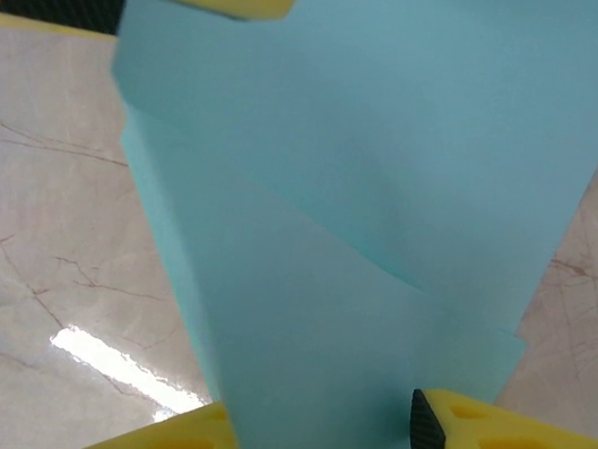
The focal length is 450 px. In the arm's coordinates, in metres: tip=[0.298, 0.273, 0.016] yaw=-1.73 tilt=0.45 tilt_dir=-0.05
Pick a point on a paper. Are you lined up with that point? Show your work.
Paper: at (362, 169)
Going straight down, the gripper lands at: (345, 412)
Offset right in the image ≈ 0.005 m
Offset up in the image ≈ 0.051 m
Image right, in the arm's axes = (cos(yaw), sin(yaw)) = (cos(-1.73), sin(-1.73)) = (-0.159, -0.987)
Image up, in the arm's axes = (-sin(yaw), cos(yaw)) = (0.987, -0.159)
Move = offset right * image right + offset up * image up = 0.005 * (-0.159, -0.987) + 0.051 * (0.987, -0.159) = (0.050, -0.013) m
Goal = tip + move = (0.298, 0.273) + (0.050, -0.013) = (0.348, 0.260) m
Length of the move = sqrt(0.050^2 + (-0.013)^2) = 0.052 m
Lined up (within 0.02 m)? 0.052 >= 0.02, so no
